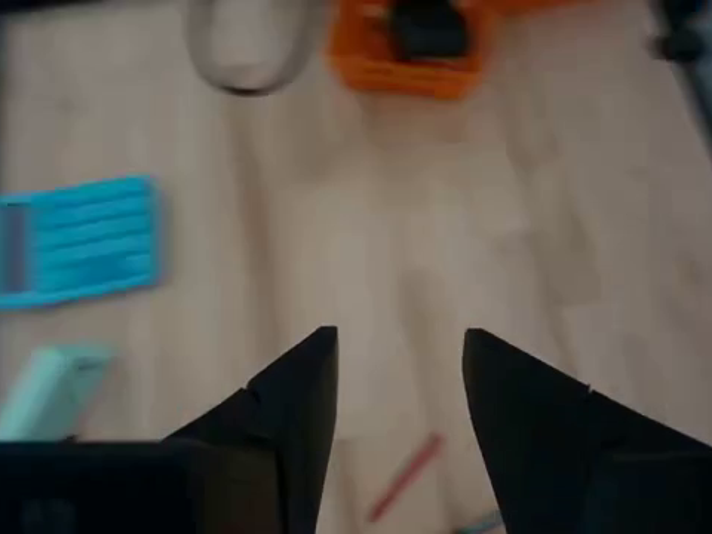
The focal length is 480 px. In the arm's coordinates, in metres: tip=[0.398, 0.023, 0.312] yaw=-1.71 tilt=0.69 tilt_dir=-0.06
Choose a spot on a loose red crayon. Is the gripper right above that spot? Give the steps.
Loose red crayon: at (407, 475)
Going straight down, the gripper lands at: (405, 419)
Gap right in the picture ≈ 0.000 m
Gap up in the picture ≈ -0.045 m
Picture right, in the arm's axes = (cos(yaw), sin(yaw)) = (cos(-1.71), sin(-1.71)) = (-0.139, -0.990)
Picture up, in the arm's axes = (-sin(yaw), cos(yaw)) = (0.990, -0.139)
Move = gap right · picture right + gap up · picture up = 0.000 · (-0.139, -0.990) + (-0.045) · (0.990, -0.139) = (-0.045, 0.006) m
Target = tip + move = (0.398, 0.023) + (-0.045, 0.006) = (0.353, 0.029) m
Length of the move = √((-0.045)² + 0.006²) = 0.045 m
Lined up (within 0.02 m)? 0.045 ≥ 0.02, so no
